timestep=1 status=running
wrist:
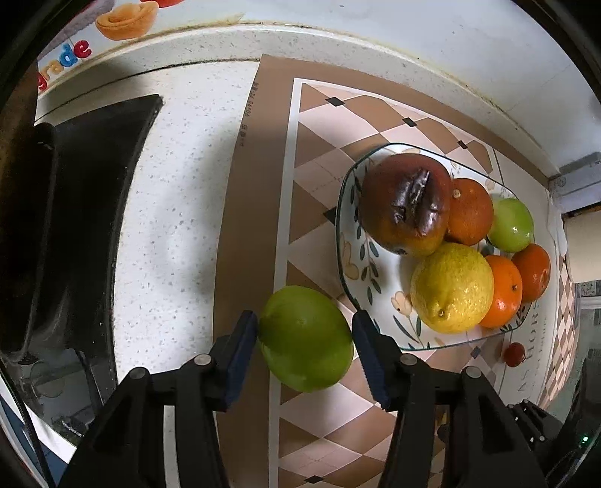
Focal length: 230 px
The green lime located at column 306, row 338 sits 10cm from the camera.
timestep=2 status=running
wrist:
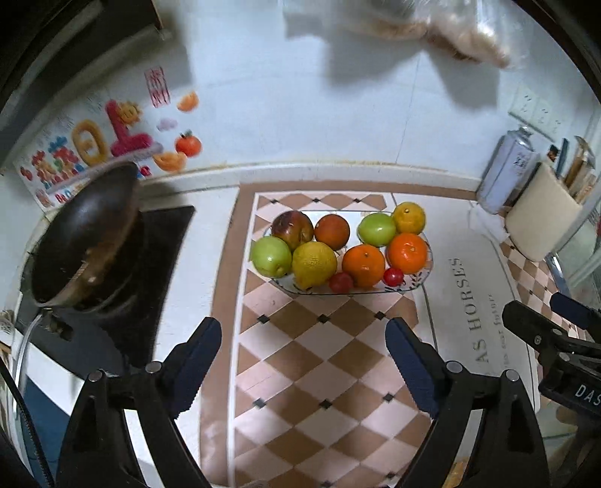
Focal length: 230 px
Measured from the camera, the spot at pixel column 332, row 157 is 44cm away.
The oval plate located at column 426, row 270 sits 32cm from the camera.
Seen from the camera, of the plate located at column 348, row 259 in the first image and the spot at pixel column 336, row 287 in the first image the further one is the spot at pixel column 336, row 287 in the first image.
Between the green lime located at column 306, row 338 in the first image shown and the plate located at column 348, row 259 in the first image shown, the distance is 6cm.
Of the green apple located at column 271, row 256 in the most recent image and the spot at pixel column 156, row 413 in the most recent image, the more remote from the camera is the green apple located at column 271, row 256 in the most recent image.
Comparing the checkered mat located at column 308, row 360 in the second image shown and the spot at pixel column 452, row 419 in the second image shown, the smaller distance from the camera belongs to the spot at pixel column 452, row 419 in the second image shown.
